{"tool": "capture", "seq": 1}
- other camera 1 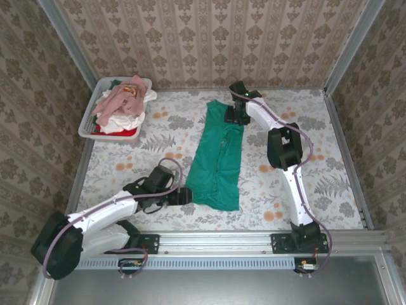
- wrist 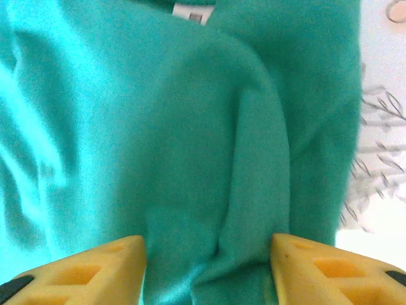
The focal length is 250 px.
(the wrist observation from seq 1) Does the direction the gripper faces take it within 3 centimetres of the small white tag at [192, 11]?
nope
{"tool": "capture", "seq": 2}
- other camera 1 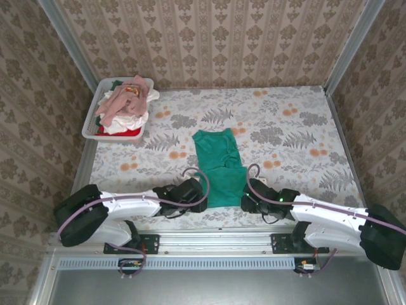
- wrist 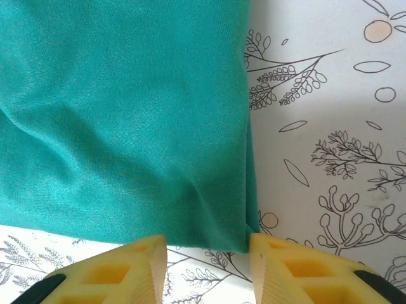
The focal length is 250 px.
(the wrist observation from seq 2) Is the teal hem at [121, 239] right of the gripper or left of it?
left
